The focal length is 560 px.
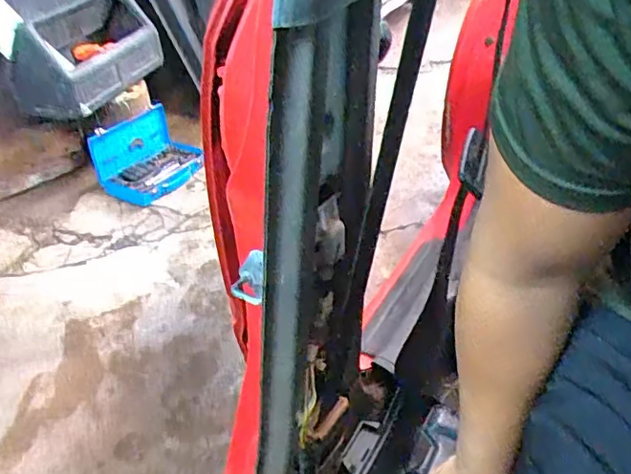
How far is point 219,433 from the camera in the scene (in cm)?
103.0

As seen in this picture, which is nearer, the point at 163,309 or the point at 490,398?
the point at 490,398

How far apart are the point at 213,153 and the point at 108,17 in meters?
1.432

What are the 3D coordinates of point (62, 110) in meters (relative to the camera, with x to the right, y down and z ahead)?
(-0.750, -0.376, 1.649)

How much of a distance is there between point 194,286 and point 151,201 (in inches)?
15.33

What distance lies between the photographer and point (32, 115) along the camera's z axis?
5.461 feet

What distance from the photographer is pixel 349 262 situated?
0.532 m

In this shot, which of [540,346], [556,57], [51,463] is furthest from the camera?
[51,463]

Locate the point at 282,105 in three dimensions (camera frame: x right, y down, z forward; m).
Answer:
(-0.024, -0.097, 0.410)

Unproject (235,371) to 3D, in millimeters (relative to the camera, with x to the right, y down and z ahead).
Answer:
(-167, 281, 1163)

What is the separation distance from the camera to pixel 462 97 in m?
1.166

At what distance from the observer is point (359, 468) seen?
68.5 cm

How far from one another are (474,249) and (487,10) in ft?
2.952

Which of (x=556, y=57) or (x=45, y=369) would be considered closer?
(x=556, y=57)

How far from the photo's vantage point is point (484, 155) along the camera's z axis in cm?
48.8

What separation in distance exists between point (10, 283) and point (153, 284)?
380 millimetres

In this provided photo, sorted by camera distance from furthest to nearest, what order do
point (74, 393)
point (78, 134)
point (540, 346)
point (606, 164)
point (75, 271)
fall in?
point (78, 134), point (75, 271), point (74, 393), point (540, 346), point (606, 164)

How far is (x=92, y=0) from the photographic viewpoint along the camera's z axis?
1.588m

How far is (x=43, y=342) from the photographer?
1233mm

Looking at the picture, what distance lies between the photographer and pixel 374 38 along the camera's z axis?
443 mm

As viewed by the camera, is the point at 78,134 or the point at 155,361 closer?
the point at 155,361

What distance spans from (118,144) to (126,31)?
0.431 meters

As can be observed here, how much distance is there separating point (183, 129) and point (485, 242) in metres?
2.020
